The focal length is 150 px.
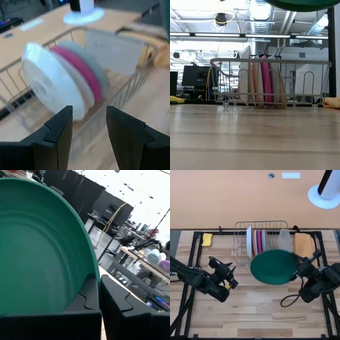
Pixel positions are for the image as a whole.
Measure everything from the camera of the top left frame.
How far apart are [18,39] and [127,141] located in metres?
1.049

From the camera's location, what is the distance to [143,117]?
42.8cm

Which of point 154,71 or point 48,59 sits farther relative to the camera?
point 154,71

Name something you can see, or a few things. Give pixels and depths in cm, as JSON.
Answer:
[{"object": "pale grey plate", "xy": [98, 71], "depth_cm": 36.8}, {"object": "white plate", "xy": [49, 85], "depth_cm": 32.3}, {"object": "pink plate", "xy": [80, 66], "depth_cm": 34.8}]

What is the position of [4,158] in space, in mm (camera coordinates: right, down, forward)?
(-19, 17, 34)

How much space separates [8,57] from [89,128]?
0.635 meters

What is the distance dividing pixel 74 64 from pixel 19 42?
2.368ft

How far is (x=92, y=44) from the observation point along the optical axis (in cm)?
50.1

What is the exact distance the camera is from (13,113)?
0.491m

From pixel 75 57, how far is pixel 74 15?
83.1cm

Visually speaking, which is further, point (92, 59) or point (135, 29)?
point (135, 29)

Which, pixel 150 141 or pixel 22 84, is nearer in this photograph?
pixel 150 141

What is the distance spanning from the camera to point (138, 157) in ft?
0.209

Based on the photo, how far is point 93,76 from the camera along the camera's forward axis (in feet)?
1.178

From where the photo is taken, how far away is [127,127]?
0.240 ft

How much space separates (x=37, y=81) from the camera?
36.0cm

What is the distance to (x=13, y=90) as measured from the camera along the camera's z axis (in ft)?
1.898

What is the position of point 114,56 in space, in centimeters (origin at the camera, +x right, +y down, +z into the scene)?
(9.0, -9.0, 48.0)
